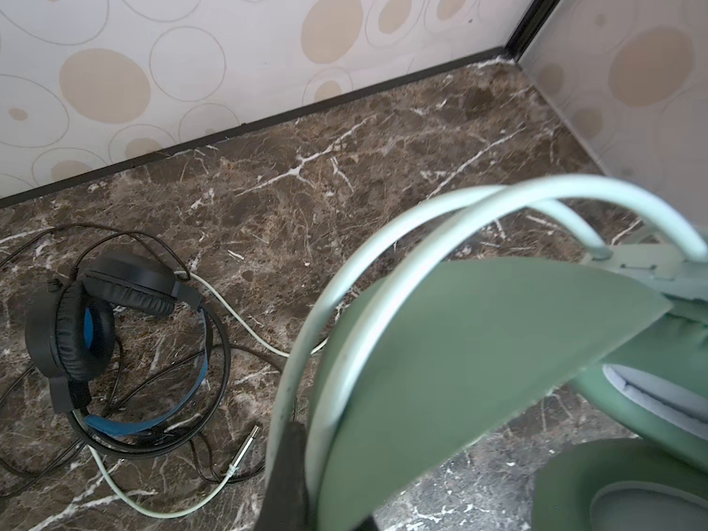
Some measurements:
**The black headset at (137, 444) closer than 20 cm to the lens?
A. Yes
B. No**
B

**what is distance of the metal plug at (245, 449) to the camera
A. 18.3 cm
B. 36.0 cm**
B

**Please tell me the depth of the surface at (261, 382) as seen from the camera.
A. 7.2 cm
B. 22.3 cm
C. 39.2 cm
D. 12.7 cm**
C

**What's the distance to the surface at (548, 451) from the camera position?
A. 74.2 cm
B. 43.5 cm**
B

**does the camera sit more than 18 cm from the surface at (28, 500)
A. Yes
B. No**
A

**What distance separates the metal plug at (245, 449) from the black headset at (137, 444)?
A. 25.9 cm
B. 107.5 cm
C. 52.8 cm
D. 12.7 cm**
D

